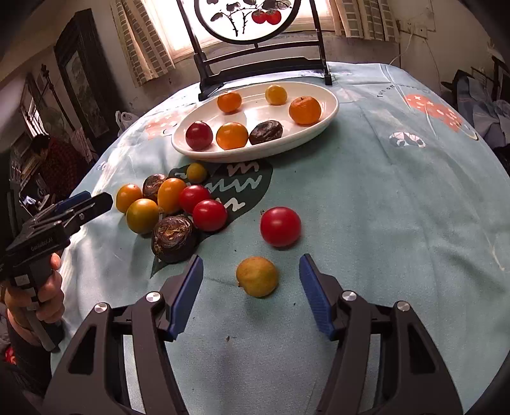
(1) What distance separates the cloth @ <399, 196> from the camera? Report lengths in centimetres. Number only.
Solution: 14.5
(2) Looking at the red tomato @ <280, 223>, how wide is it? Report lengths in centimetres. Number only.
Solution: 3.0
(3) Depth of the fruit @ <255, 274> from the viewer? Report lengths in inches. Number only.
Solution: 4.7
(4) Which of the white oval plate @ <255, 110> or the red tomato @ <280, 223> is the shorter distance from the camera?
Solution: red tomato
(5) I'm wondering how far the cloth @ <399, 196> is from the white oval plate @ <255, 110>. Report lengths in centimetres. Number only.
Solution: 27.7
